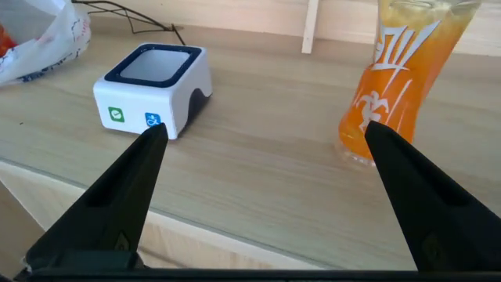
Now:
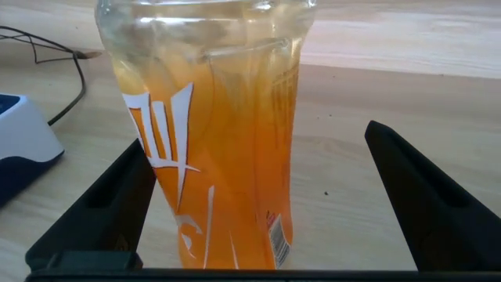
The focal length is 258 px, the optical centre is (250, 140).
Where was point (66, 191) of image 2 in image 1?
[228, 116]
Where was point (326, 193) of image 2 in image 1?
hidden
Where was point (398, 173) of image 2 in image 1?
on the gripper
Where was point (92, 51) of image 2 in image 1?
[176, 25]
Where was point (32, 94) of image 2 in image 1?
hidden
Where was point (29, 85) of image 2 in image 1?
hidden
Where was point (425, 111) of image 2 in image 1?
[476, 80]
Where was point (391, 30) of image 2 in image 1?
hidden
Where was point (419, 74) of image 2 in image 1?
[467, 54]
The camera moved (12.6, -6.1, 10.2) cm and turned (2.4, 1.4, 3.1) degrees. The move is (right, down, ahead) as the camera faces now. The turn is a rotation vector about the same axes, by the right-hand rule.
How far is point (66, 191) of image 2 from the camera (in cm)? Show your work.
In image 1: (228, 116)
Lens distortion: small
Without the rotation = (228, 116) rotated by (-2.4, -1.4, -3.1) degrees = (221, 128)
Shift in x = 221 − 66 = 155 px
Pixels from centre = 221 − 250 = -29 px
Depth = (focal length × move right − pixels from centre × move ahead) ÷ shift = (258 × 12.6 − (-29) × 10.2) ÷ 155 = (3250.8 − (-295.8)) ÷ 155 = 3546.6 ÷ 155 = 22.9 cm
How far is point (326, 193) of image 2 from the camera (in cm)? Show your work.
In image 1: hidden, so can't triangulate
Depth ≈ 21.0 cm
